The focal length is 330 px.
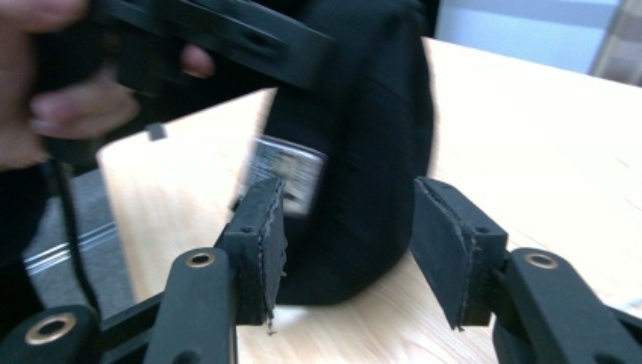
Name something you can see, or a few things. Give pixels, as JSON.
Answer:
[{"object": "white label", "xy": [285, 173]}]

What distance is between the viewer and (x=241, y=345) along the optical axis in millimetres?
206

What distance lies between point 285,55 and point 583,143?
1.141ft

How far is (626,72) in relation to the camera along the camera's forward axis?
1149mm

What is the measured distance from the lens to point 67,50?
15.4 cm

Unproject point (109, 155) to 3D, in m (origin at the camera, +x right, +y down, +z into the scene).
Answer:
(-0.259, -0.032, 0.403)

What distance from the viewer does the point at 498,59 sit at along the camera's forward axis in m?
0.53

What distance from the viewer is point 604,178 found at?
0.960 ft

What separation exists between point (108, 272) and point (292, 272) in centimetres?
111.4

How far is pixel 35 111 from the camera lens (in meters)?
0.16

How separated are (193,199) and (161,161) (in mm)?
94

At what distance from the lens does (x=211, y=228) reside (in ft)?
0.95

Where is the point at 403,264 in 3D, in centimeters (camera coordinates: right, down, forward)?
(6.1, 6.1, 24.1)

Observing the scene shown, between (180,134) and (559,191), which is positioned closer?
(559,191)

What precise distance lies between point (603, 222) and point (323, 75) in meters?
0.26

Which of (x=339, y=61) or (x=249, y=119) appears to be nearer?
(x=339, y=61)

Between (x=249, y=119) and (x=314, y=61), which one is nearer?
(x=314, y=61)

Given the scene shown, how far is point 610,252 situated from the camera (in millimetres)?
233
